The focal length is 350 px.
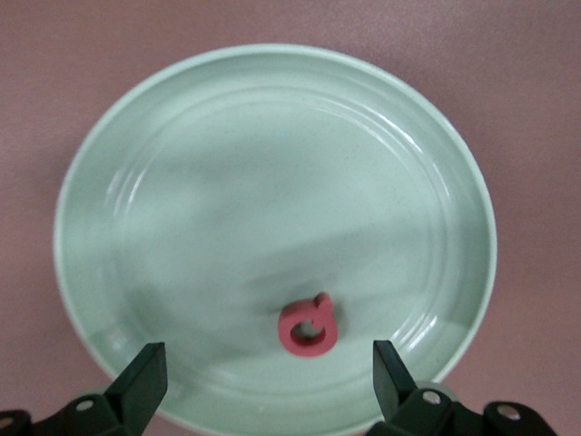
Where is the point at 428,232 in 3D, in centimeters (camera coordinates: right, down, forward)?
(6.5, 0.6, 16.8)

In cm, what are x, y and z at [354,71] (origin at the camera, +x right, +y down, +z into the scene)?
(2.5, -5.9, 14.0)

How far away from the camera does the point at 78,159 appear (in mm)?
142

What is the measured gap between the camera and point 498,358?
20.1 centimetres

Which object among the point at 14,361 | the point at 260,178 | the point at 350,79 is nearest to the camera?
the point at 350,79

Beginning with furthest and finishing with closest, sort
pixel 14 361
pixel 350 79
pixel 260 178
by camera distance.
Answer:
pixel 14 361 → pixel 260 178 → pixel 350 79

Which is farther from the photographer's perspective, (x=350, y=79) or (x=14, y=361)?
(x=14, y=361)

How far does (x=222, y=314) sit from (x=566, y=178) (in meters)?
0.184

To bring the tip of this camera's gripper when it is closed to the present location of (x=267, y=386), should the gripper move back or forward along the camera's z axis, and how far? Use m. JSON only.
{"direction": "forward", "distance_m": 0.037}

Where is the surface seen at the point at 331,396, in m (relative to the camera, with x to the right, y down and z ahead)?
(0.022, 0.100, 0.197)

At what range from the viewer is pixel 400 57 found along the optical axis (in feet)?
0.495

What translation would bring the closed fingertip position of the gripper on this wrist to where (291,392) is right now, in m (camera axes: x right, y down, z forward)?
(0.010, 0.039, 0.036)

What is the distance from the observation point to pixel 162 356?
0.479 feet

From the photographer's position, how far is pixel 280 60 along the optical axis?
140 millimetres

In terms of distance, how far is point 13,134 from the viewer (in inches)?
6.48

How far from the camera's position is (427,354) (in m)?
0.179

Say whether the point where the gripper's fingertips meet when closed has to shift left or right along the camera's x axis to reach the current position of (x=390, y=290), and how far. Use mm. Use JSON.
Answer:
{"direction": "right", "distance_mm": 61}

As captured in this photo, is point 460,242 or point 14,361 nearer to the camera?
point 460,242

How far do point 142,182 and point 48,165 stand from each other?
0.049 metres

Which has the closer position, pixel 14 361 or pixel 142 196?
pixel 142 196

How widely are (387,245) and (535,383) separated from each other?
0.133 m

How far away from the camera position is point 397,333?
187mm

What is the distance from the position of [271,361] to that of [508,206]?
14.8cm

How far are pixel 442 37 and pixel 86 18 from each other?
152 millimetres

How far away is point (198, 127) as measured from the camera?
0.512ft

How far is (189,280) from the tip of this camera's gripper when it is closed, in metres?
0.054

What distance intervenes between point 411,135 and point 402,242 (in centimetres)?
5.2
